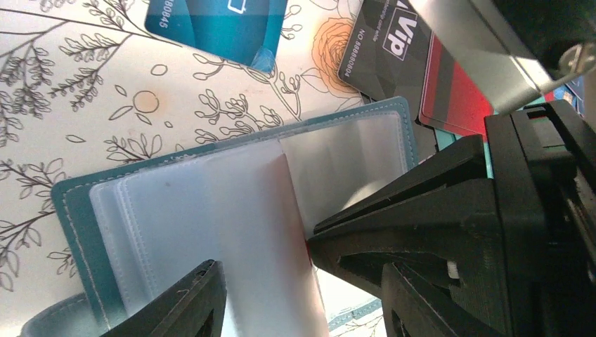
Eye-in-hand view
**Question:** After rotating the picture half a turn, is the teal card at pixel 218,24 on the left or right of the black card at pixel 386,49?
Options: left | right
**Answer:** right

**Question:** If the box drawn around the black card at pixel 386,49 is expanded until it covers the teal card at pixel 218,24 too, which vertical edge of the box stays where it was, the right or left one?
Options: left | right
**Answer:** right

